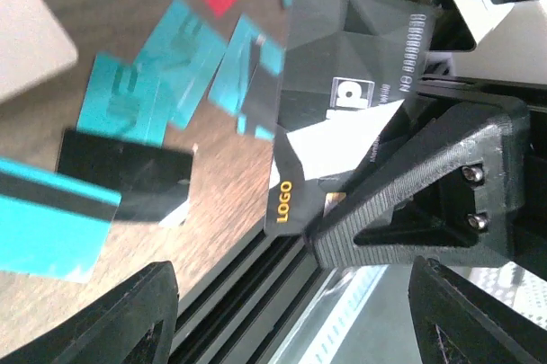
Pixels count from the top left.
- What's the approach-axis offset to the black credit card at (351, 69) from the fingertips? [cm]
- ~4.5 cm
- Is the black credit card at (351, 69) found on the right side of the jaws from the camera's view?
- yes
